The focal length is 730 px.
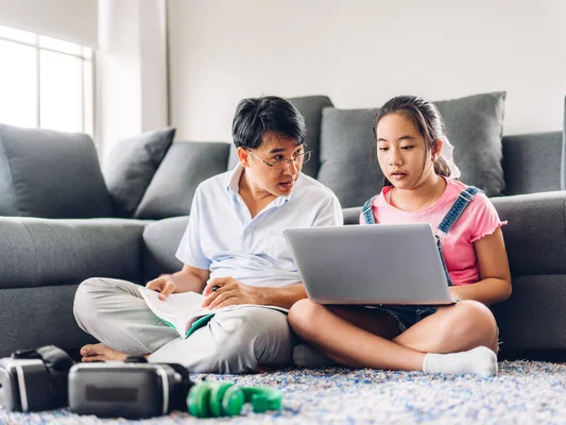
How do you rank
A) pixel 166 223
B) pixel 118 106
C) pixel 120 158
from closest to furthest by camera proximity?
1. pixel 166 223
2. pixel 120 158
3. pixel 118 106

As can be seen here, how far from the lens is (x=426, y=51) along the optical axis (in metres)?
3.18

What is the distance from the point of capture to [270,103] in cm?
190

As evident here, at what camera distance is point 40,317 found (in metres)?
2.20

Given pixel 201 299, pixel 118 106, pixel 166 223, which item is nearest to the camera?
pixel 201 299

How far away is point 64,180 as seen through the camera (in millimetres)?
2870

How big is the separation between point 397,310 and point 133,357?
0.76 meters

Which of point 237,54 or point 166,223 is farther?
point 237,54

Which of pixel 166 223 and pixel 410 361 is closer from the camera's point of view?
pixel 410 361

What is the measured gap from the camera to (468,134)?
2648 millimetres

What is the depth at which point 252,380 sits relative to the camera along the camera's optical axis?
1584mm

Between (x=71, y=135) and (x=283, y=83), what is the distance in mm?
1069

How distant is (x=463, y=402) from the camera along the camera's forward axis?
120 cm

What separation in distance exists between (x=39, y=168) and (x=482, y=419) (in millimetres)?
2158

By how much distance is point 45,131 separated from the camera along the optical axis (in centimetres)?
295

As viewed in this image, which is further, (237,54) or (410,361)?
(237,54)

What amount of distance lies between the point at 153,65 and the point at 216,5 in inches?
18.0

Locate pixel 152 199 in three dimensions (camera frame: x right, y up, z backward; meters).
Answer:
(-0.56, 0.06, -3.09)

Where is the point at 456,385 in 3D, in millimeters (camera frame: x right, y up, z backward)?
(328, -327, -1374)

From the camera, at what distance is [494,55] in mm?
3030

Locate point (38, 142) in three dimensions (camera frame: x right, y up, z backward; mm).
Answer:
(-962, 274, -2859)

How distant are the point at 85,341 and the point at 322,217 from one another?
0.97 meters

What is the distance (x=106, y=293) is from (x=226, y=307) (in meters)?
0.41
